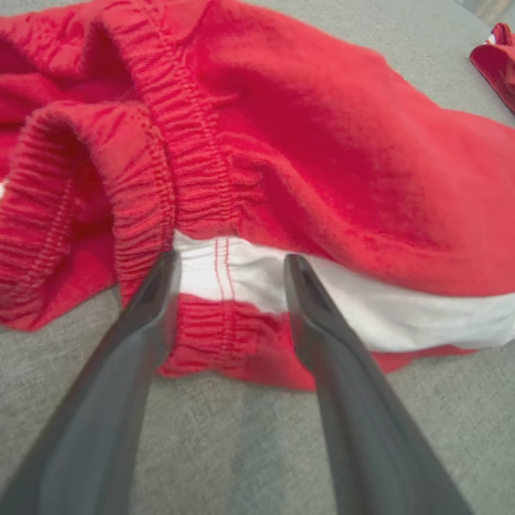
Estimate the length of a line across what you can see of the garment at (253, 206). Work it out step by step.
Actual size ~ 10.9 cm
Edges: (205, 369), (308, 26)
Size in the image = sqrt((308 - 205)**2 + (369 - 26)**2) = 358 px
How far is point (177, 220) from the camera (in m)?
0.10
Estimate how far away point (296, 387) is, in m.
0.11
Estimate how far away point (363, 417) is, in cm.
6.1
